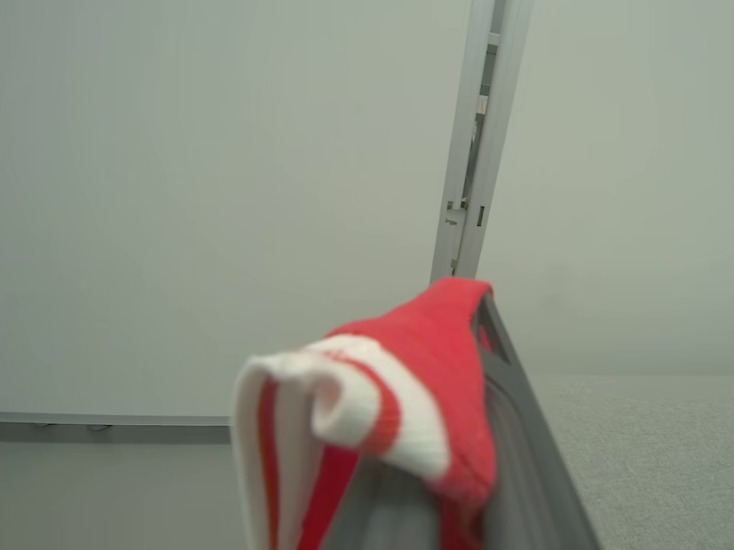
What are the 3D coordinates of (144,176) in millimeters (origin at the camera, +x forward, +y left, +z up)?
(715, 325, 145)

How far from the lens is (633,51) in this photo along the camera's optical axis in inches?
24.12

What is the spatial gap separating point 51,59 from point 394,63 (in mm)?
457

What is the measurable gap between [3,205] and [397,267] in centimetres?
59.8

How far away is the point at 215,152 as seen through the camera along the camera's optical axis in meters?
0.699

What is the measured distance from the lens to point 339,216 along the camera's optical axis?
731 millimetres

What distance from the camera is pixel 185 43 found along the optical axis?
2.101 feet

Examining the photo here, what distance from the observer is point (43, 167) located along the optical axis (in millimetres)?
712

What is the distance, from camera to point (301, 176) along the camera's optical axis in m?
0.711

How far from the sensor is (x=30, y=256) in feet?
2.501

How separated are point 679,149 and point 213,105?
74.0cm

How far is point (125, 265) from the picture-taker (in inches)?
30.13

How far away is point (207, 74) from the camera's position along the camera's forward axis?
2.148 ft

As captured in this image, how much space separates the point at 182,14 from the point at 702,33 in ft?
2.479

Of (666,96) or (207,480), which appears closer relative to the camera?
(666,96)

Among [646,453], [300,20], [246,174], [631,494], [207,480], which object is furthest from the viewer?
[207,480]

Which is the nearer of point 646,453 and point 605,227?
point 646,453

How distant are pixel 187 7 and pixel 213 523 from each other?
2.511 ft

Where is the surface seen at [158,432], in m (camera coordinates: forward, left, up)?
(0.934, 0.413, -0.317)

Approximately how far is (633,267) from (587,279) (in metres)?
0.091

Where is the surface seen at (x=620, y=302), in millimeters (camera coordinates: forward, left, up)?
(771, -491, -51)

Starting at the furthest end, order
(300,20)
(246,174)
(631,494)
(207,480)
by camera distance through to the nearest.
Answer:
(207,480) > (246,174) > (300,20) > (631,494)
